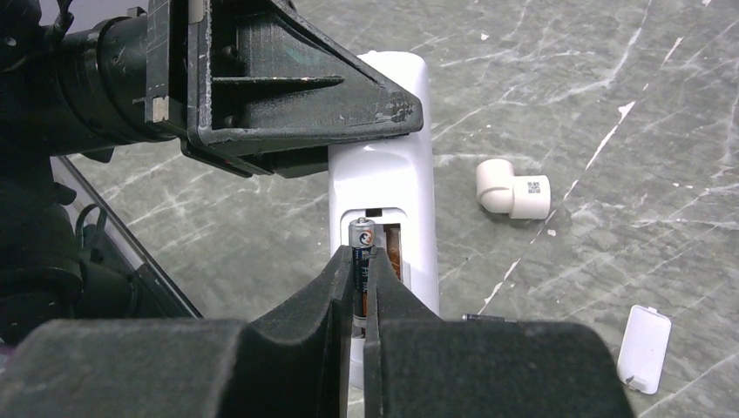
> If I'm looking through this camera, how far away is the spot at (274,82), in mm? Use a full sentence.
Along the camera's viewing axis, the spot at (274,82) is 146 millimeters out.
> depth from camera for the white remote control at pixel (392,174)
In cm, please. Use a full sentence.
The distance between the lens and the white remote control at pixel (392,174) is 15 centimeters.
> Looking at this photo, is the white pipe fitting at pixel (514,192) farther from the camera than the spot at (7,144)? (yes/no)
Yes
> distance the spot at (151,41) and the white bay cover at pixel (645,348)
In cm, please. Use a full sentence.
Measured in 3D, the distance from the spot at (151,41) to the white bay cover at pixel (645,348) is 36 centimeters.
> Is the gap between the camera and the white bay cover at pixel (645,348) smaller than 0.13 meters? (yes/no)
No
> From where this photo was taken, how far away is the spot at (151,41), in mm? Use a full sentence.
The range from the camera to the spot at (151,41) is 145 millimeters.
